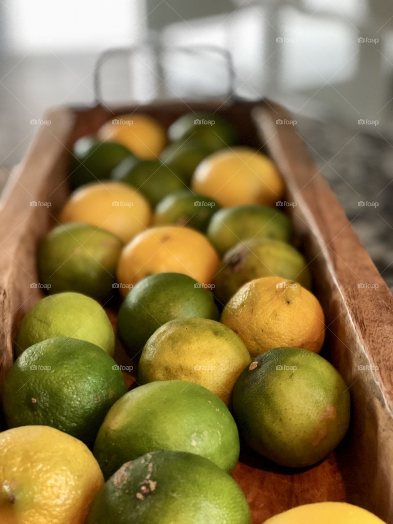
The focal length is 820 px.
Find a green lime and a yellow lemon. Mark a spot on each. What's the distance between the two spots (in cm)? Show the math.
Green lime: at (168, 426), depth ≈ 34.8 cm
Yellow lemon: at (168, 256), depth ≈ 48.4 cm
Gap in the image plane ≈ 7.3 cm
Depth gap = 48.4 - 34.8 = 13.6 cm
Distance = √(gap in the image plane² + depth gap²) = √(7.3² + 13.6²) = 15.4 cm
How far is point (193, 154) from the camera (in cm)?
63.4
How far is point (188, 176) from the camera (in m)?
0.626
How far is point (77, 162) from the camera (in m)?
0.640
